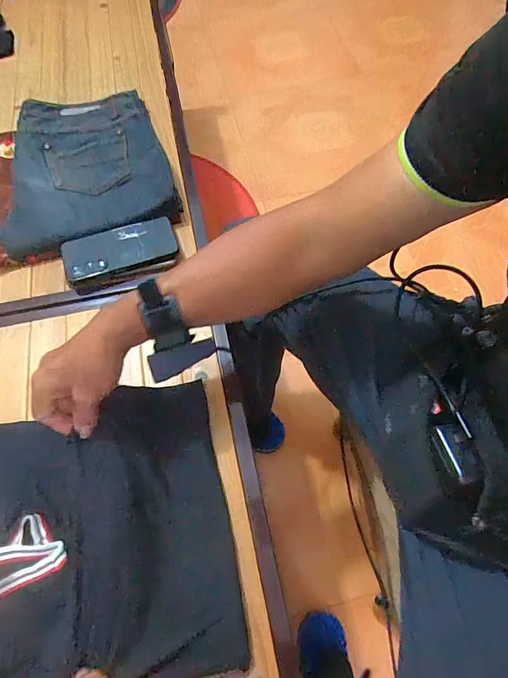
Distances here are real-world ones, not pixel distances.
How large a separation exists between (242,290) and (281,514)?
1.828 ft

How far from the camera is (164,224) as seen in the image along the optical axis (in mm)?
610

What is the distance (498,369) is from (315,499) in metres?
0.535

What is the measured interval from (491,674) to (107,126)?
2.912 ft

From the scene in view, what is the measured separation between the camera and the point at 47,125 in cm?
68.1

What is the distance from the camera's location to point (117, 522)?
416mm

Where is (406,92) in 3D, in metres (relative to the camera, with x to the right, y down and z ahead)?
(0.557, -0.896, 1.404)

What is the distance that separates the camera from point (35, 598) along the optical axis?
1.347ft

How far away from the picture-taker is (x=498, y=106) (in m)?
0.256

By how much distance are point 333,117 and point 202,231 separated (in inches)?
23.25

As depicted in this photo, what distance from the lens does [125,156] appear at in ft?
2.168

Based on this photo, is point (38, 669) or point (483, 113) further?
point (38, 669)

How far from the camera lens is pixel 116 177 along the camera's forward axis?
0.641m

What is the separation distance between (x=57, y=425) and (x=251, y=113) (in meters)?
1.337

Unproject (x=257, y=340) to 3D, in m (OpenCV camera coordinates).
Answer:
(0.006, 0.002, 0.627)

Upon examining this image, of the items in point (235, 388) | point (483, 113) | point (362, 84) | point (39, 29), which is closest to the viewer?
point (483, 113)

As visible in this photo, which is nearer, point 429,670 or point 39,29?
point 429,670

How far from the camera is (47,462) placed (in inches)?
17.52

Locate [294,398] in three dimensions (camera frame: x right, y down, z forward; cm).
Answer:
(8.8, 12.7, 84.3)

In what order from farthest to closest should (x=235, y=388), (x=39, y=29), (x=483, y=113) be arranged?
(x=39, y=29) → (x=235, y=388) → (x=483, y=113)

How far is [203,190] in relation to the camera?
1224 millimetres

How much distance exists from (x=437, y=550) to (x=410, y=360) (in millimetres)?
204
